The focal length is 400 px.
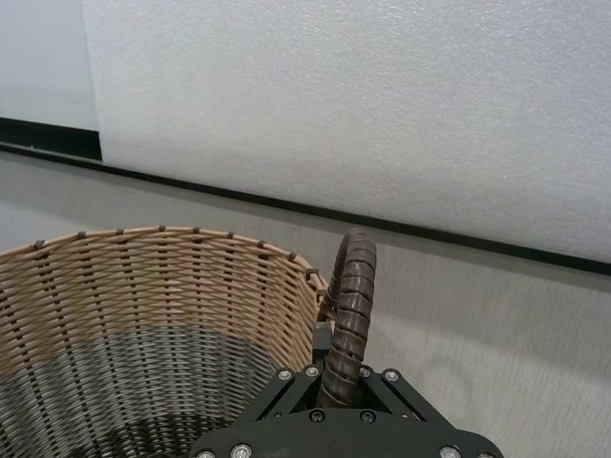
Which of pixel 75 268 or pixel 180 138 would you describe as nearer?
pixel 75 268

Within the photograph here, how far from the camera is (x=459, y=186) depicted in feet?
1.24

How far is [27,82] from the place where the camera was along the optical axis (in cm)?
64.1

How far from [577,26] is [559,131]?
8.0cm

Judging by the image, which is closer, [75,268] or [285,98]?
[75,268]

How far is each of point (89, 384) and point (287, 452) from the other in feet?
1.17

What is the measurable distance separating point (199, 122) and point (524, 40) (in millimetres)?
361

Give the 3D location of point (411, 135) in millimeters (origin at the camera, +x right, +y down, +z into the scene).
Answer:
(104, -91, 385)

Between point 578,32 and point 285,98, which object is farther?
point 285,98

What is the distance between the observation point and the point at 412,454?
0.10m

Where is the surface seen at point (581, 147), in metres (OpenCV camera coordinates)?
(0.230, -0.068, 0.325)

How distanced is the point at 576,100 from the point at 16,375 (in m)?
0.52

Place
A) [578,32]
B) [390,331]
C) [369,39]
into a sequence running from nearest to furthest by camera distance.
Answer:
[578,32], [369,39], [390,331]

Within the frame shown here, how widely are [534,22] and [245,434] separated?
0.36 meters

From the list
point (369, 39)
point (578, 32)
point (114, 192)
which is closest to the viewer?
point (578, 32)

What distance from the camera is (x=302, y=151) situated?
17.48 inches

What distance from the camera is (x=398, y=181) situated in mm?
404

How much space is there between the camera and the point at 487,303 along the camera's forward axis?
0.42m

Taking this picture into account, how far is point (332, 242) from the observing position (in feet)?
1.60

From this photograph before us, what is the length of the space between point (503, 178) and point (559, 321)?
161 millimetres

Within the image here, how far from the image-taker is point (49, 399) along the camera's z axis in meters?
0.36

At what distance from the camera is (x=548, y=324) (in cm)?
39.8

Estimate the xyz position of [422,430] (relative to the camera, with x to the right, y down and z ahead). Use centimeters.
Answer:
(3.2, 5.4, 10.6)
